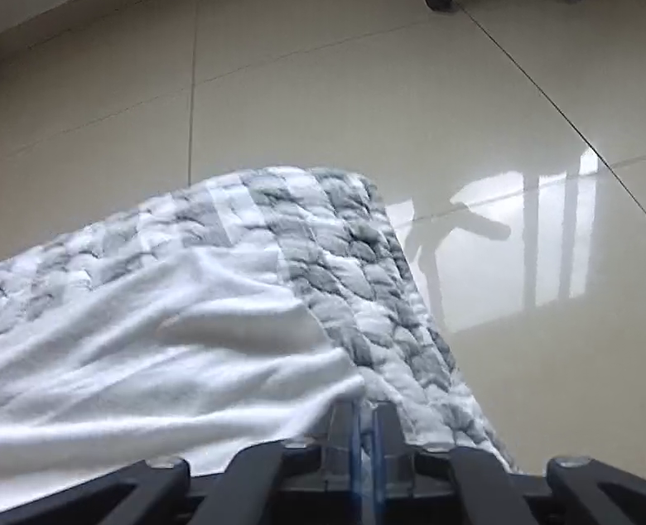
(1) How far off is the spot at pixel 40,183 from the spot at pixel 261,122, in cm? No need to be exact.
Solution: 47 centimeters
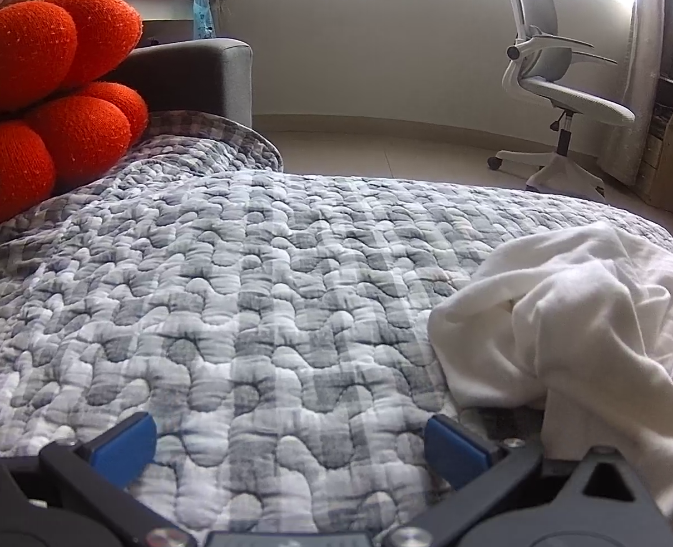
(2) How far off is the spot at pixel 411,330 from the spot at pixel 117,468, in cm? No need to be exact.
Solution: 15 centimeters
